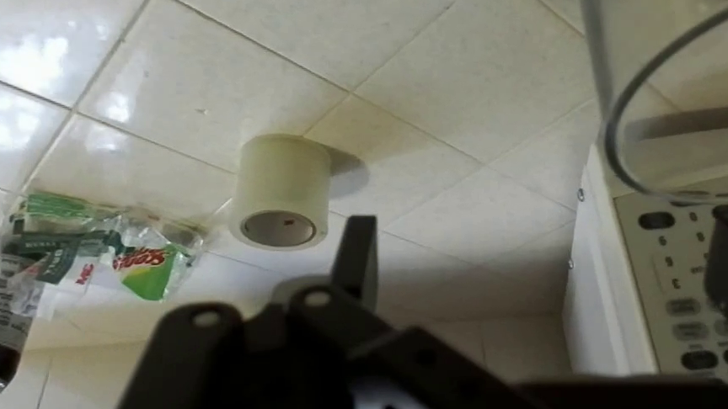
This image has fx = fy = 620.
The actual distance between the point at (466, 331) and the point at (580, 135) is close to 30.6 cm.
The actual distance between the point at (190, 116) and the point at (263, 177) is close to 5.3 cm.
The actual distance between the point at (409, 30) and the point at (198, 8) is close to 10.0 cm.
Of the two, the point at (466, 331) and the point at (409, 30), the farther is the point at (466, 331).
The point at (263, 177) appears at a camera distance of 35.7 cm.
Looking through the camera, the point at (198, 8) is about 29.3 cm away.
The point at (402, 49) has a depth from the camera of 31.3 cm.
